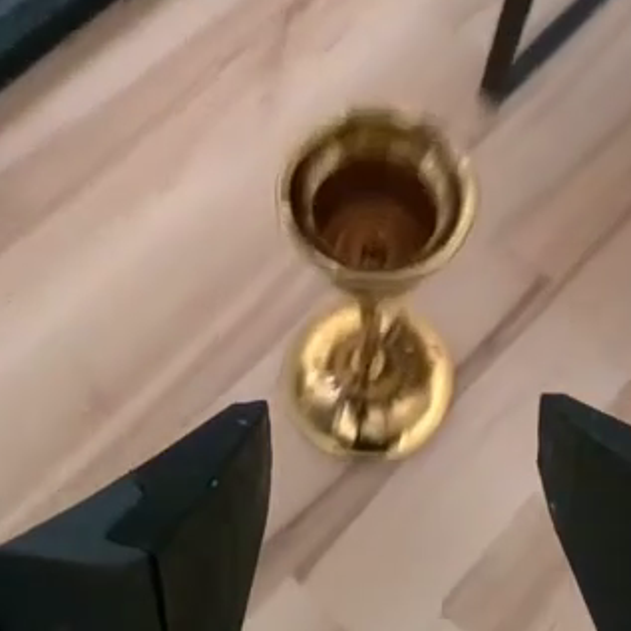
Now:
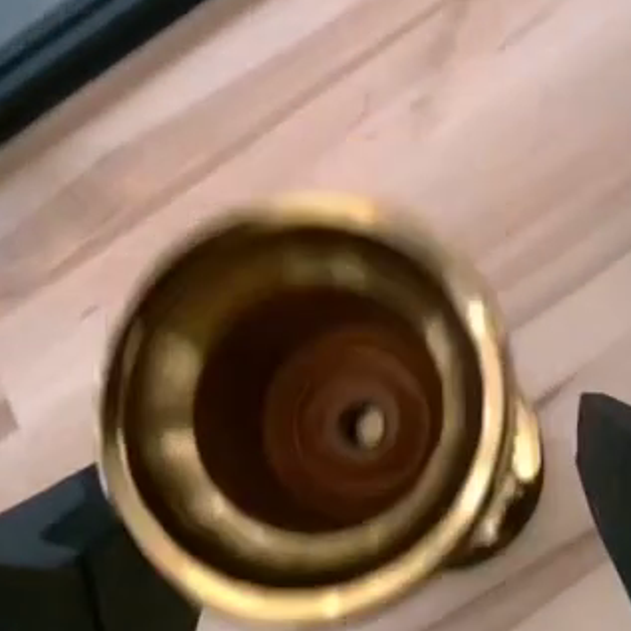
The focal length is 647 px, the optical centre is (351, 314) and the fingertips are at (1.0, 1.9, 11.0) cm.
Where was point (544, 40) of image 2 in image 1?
[353, 43]
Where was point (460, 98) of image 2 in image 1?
[297, 90]
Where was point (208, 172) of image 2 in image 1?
[99, 171]
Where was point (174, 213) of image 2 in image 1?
[75, 207]
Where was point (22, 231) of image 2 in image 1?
out of view
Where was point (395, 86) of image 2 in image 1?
[245, 86]
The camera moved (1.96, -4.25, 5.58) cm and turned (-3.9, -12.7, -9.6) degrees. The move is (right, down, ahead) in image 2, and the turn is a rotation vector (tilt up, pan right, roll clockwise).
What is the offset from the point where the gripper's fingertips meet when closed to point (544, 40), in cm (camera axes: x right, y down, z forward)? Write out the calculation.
Match in image 1: (353, 43)
Lens distortion: small
Corrected for the turn = (353, 43) rotated by (3.9, 12.7, 9.6) degrees = (554, -4)
Shift in y = -4 - 40 = -44 px
Pixels from centre = -4 - 314 = -318 px
Depth = (focal length * move down - pixels from centre * move ahead) / shift = (647 * (-4.25) - (-318) * 5.58) / (-44) = (-2749.75 - (-1774.44)) / (-44) = -975.31 / (-44) = 22.2 cm
Right of the camera = (x - centre x) * depth / focal length = (544 - 351) * 22.2 / 647 = 6.6 cm
Down from the camera = (y - centre y) * depth / focal length = (40 - 314) * 22.2 / 647 = -9.4 cm
From the fingertips = (right, down, depth) - fingertips = (6.6, -9.4, 22.2) - (1.0, 1.9, 11.0) = (5.6, -11.3, 11.2) cm
Between the fingers? no
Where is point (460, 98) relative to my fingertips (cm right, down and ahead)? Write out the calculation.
Match in image 1: (297, 90)
Lens distortion: small
Corrected for the turn = (297, 90) rotated by (3.9, 12.7, 9.6) degrees = (485, 42)
Shift in y = 42 - 98 = -56 px
Pixels from centre = 42 - 314 = -272 px
Depth = (focal length * move down - pixels from centre * move ahead) / shift = (647 * (-4.25) - (-272) * 5.58) / (-56) = (-2749.75 - (-1517.76)) / (-56) = -1231.99 / (-56) = 22.0 cm
Right of the camera = (x - centre x) * depth / focal length = (460 - 351) * 22.0 / 647 = 3.7 cm
Down from the camera = (y - centre y) * depth / focal length = (98 - 314) * 22.0 / 647 = -7.3 cm
From the fingertips = (right, down, depth) - fingertips = (3.7, -7.3, 22.0) - (1.0, 1.9, 11.0) = (2.7, -9.2, 11.0) cm
Between the fingers? no
